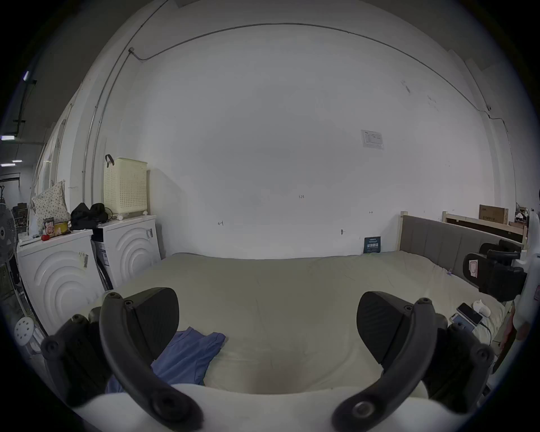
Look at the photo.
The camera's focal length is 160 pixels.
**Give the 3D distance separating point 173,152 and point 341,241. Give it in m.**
1.652

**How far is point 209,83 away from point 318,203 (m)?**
1.513

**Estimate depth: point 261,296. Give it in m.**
0.684

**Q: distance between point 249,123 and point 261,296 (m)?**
1.225

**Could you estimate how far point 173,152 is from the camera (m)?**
1.201

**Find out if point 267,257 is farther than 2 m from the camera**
no

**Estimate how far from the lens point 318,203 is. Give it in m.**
1.187

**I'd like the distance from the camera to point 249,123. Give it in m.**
1.145

